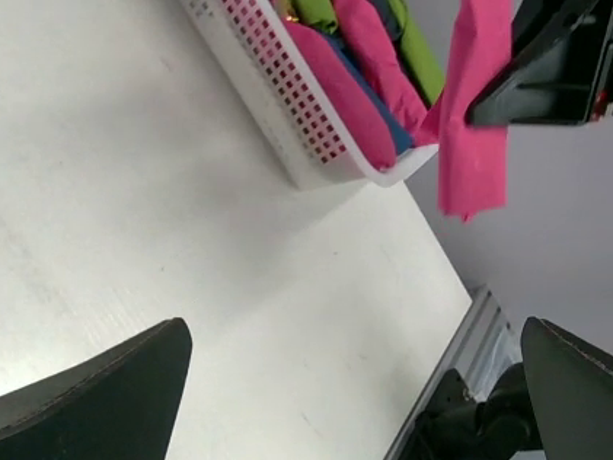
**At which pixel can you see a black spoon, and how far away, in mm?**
No black spoon in this image

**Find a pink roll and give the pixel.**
(473, 82)

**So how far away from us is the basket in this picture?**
Around 530mm

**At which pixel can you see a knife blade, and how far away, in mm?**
Not in the image

